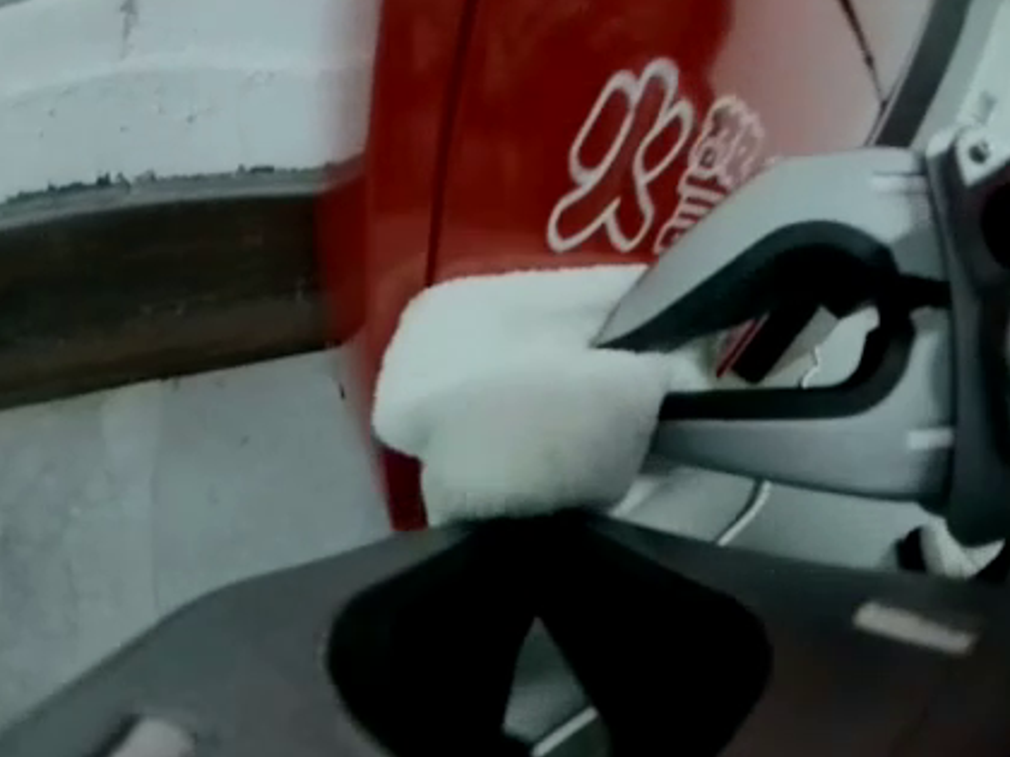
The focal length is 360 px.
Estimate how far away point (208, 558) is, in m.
0.168
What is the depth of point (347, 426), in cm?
25.6
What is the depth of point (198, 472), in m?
0.198
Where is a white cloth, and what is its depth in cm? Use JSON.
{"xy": [518, 416], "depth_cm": 8.7}
